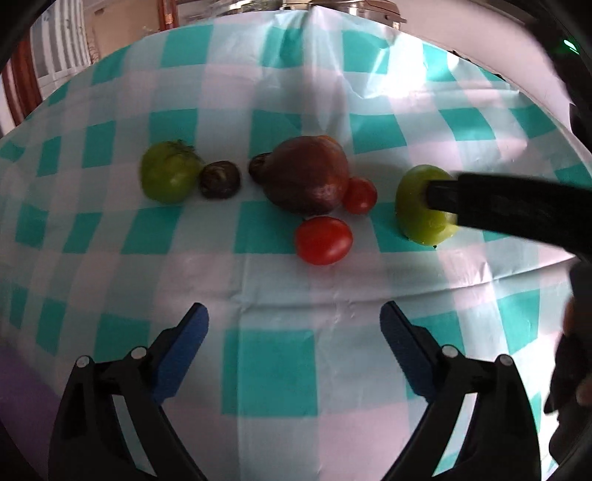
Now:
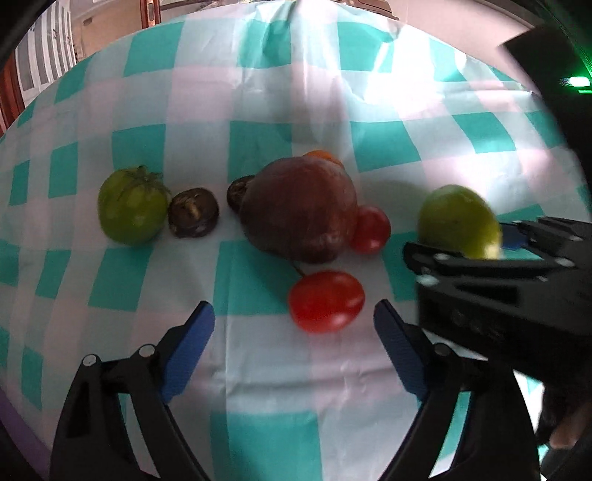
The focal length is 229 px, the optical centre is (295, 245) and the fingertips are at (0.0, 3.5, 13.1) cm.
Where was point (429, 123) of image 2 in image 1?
[417, 116]
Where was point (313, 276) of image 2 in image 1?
[313, 220]
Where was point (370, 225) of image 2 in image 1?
[361, 190]
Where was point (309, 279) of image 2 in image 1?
[310, 222]
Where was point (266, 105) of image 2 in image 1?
[281, 98]
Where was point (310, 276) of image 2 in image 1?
[311, 220]
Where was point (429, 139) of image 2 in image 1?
[415, 129]
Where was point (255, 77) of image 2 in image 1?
[272, 75]
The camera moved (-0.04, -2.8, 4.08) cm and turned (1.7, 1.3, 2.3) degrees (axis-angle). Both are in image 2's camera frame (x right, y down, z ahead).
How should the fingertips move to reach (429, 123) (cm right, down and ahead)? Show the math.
In image 1: (417, 116)
Lens distortion: too large to triangulate
Estimated depth ≈ 16.7 cm
Right of the camera ≈ 12.7 cm
Down from the camera ≈ -11.6 cm
From the fingertips = (right, down, depth) - fingertips = (12.7, -11.6, 16.7) - (0.0, 3.5, 13.1) = (12.7, -15.1, 3.6) cm
Is that point where the fingertips would close? no
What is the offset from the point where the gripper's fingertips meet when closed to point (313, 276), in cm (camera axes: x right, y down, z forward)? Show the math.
In image 1: (313, 220)
Lens distortion: small
With the camera's turn undone = (313, 220) rotated by (-1.7, -1.3, -2.3) degrees = (307, 226)
Parallax in y = 226 - 276 = -50 px
Pixels from centre = 226 - 245 = -19 px
Depth = (focal length * move down - pixels from centre * move ahead) / parallax = (229 * (-2.8) - (-19) * 4.08) / (-50) = (-641.2 - (-77.52)) / (-50) = -563.68 / (-50) = 11.3 cm
Right of the camera = (x - centre x) * depth / focal length = (313 - 295) * 11.3 / 229 = 0.9 cm
Down from the camera = (y - centre y) * depth / focal length = (276 - 245) * 11.3 / 229 = 1.5 cm
From the fingertips = (right, down, depth) - fingertips = (0.9, 1.5, 11.3) - (0.0, 3.5, 13.1) = (0.9, -2.0, -1.8) cm
Is that point where the fingertips would close? no
